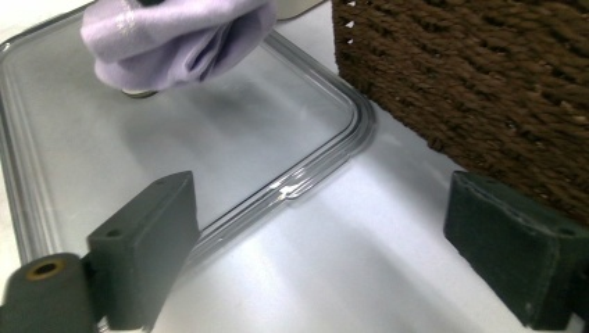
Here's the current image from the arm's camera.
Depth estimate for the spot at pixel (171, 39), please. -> About 142 millimeters from the camera.
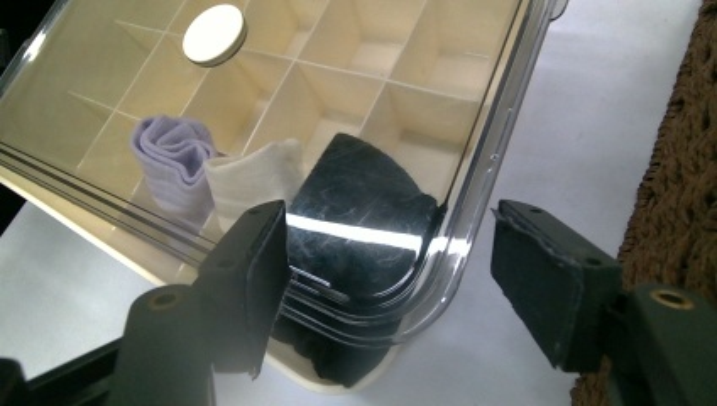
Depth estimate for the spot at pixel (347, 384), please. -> About 113 millimeters from the camera.
